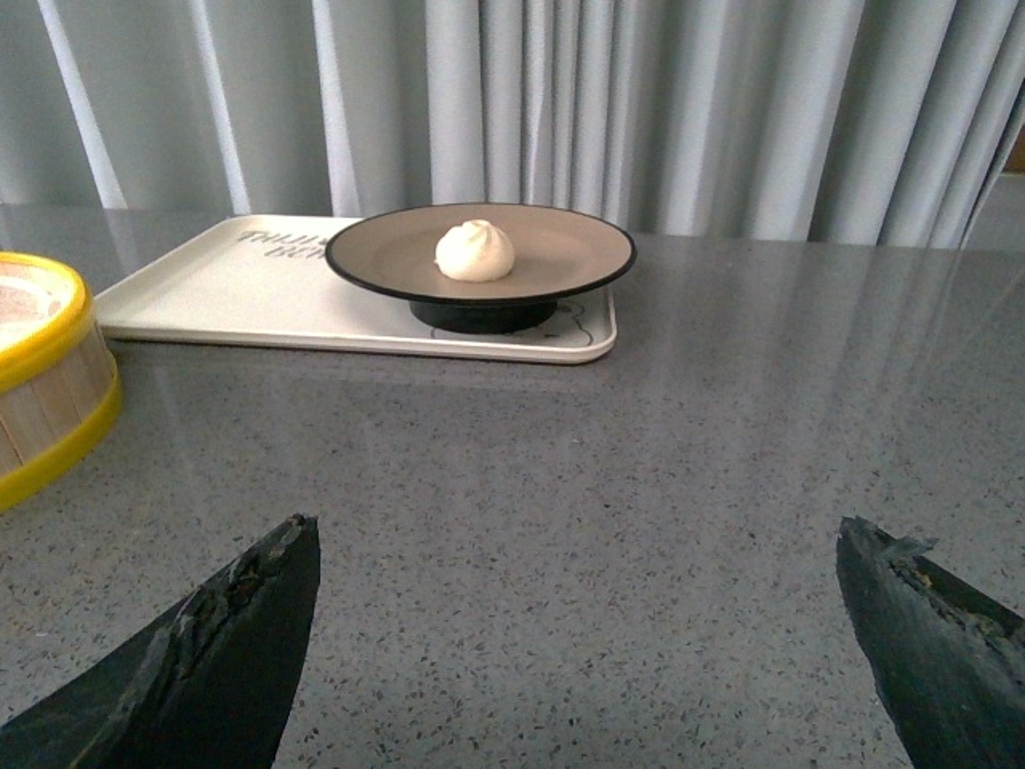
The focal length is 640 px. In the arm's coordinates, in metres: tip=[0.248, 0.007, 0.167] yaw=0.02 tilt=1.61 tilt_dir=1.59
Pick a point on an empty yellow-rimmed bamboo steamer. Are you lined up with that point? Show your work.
Empty yellow-rimmed bamboo steamer: pixel (40, 369)
Where the gripper would land if it went straight down: below the picture
Offset right in the picture: about -0.226 m
Offset up in the picture: about 0.185 m
Picture right, in the arm's axes = (cos(yaw), sin(yaw)) = (cos(0.02), sin(0.02)) = (1.000, 0.020)
Picture up, in the arm's axes = (-sin(yaw), cos(yaw)) = (-0.020, 1.000)
Move = offset right * picture right + offset up * picture up = -0.226 * (1.000, 0.020) + 0.185 * (-0.020, 1.000) = (-0.230, 0.180) m
New position = tip + move = (0.248, 0.007) + (-0.230, 0.180) = (0.018, 0.187) m
Distance to move = sqrt((-0.230)^2 + 0.180^2) = 0.292 m
Lined up (within 0.02 m)? 0.292 >= 0.02, so no
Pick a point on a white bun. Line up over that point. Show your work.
White bun: pixel (476, 250)
Where the gripper would land if it went straight down: below the picture
Offset right in the picture: about -0.035 m
Offset up in the picture: about 0.373 m
Picture right, in the arm's axes = (cos(yaw), sin(yaw)) = (cos(0.02), sin(0.02)) = (1.000, 0.020)
Picture up, in the arm's axes = (-sin(yaw), cos(yaw)) = (-0.020, 1.000)
Move = offset right * picture right + offset up * picture up = -0.035 * (1.000, 0.020) + 0.373 * (-0.020, 1.000) = (-0.042, 0.372) m
New position = tip + move = (0.248, 0.007) + (-0.042, 0.372) = (0.206, 0.379) m
Distance to move = sqrt((-0.042)^2 + 0.372^2) = 0.374 m
Already lined up (within 0.02 m)? 0.374 >= 0.02, so no
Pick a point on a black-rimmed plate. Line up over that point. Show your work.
Black-rimmed plate: pixel (561, 247)
Where the gripper would land if it went straight down: below the picture
Offset right in the picture: about 0.031 m
Offset up in the picture: about 0.433 m
Picture right, in the arm's axes = (cos(yaw), sin(yaw)) = (cos(0.02), sin(0.02)) = (1.000, 0.020)
Picture up, in the arm's axes = (-sin(yaw), cos(yaw)) = (-0.020, 1.000)
Move = offset right * picture right + offset up * picture up = 0.031 * (1.000, 0.020) + 0.433 * (-0.020, 1.000) = (0.022, 0.434) m
New position = tip + move = (0.248, 0.007) + (0.022, 0.434) = (0.270, 0.441) m
Distance to move = sqrt(0.022^2 + 0.434^2) = 0.435 m
Already lined up (within 0.02 m)? 0.435 >= 0.02, so no
